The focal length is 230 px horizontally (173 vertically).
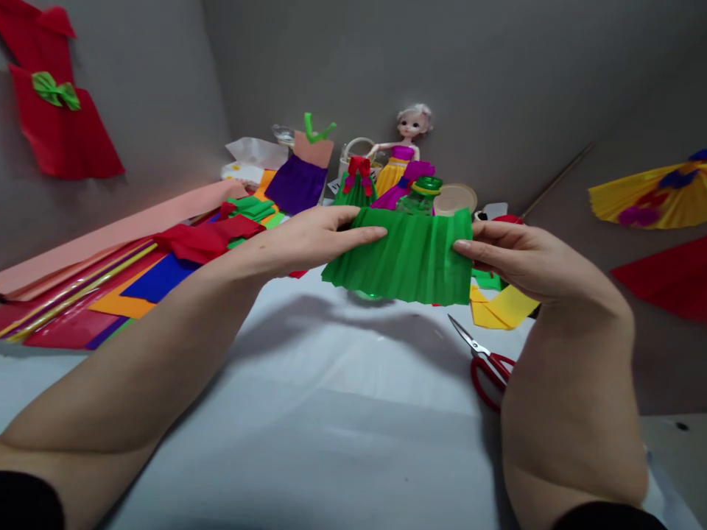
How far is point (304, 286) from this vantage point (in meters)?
0.38

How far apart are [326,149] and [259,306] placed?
1.338 feet

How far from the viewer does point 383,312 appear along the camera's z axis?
35.6 centimetres

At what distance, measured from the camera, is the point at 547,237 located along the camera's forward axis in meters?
0.19

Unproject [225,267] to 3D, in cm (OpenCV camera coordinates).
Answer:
(-8.7, 0.2, 15.7)

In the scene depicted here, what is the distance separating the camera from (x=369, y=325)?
1.086 feet

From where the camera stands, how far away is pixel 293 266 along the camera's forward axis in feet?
0.55

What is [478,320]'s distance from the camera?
374mm

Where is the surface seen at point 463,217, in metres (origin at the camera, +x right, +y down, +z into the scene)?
(0.102, -0.060, 0.213)

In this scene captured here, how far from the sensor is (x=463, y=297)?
0.819ft

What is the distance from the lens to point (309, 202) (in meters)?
0.51

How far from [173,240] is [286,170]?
0.30 metres

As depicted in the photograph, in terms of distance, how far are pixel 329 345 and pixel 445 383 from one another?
0.15m

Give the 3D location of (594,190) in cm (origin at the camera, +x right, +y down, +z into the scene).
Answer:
(43.5, -18.0, 40.7)

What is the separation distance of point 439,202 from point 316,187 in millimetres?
331

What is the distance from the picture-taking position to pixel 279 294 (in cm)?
35.4

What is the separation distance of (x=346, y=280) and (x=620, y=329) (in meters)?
0.24

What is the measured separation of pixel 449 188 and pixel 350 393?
1.967ft
